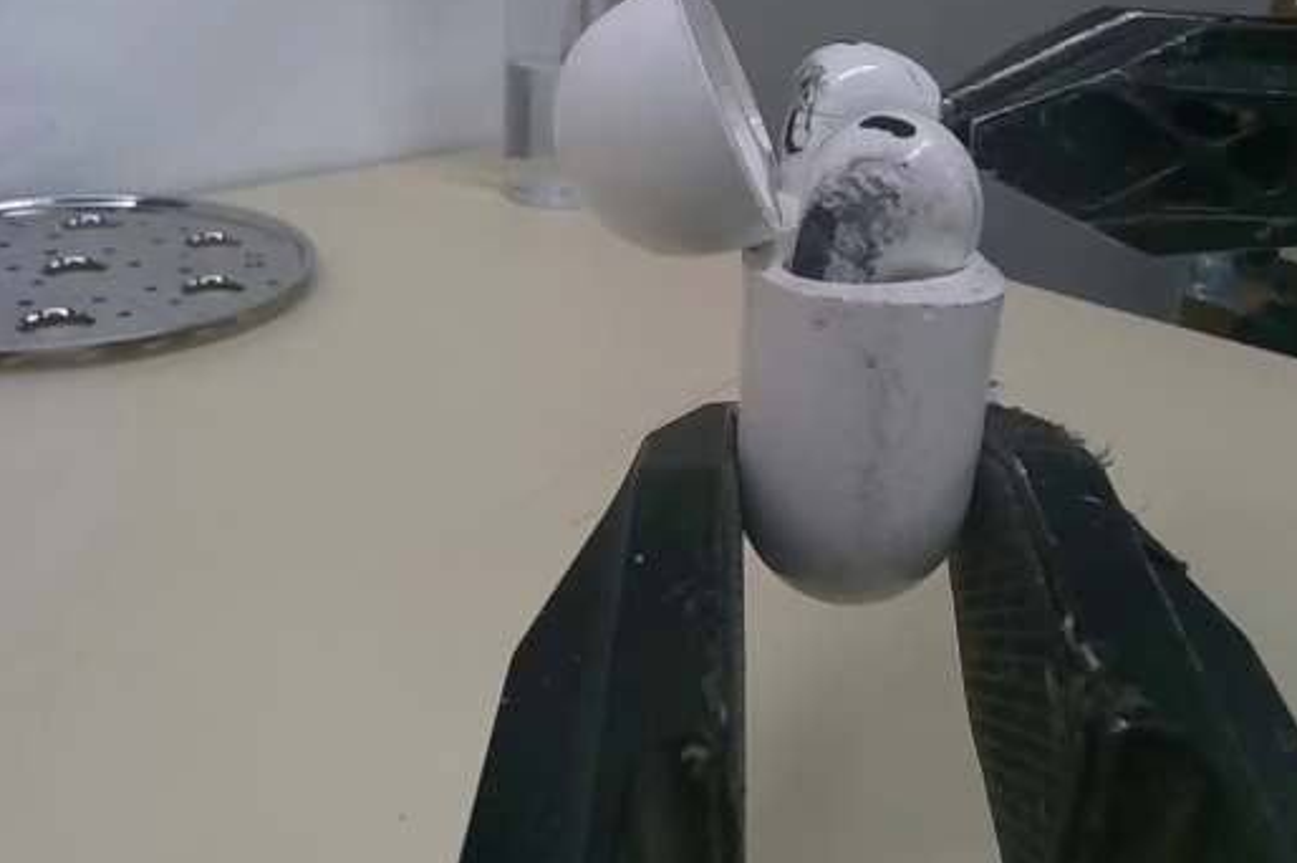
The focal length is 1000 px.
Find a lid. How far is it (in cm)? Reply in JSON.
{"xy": [667, 117], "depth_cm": 7.5}
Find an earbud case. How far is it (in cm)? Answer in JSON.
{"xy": [866, 425], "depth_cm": 7.4}
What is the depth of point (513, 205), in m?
0.672
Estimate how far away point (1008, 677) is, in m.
0.070
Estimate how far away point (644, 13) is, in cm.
7.7
